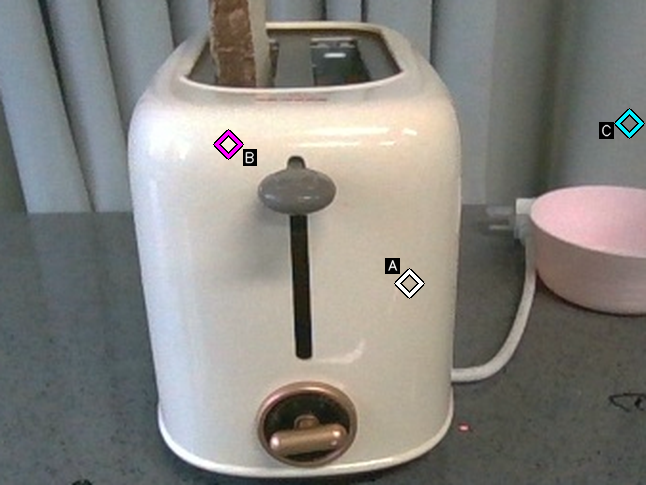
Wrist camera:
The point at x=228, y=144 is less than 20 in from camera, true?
Yes.
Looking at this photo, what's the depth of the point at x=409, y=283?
Roughly 10.8 in.
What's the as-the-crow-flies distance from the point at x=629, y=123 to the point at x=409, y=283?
Just about 16.0 in.
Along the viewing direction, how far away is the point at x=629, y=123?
I'd estimate 23.9 in.
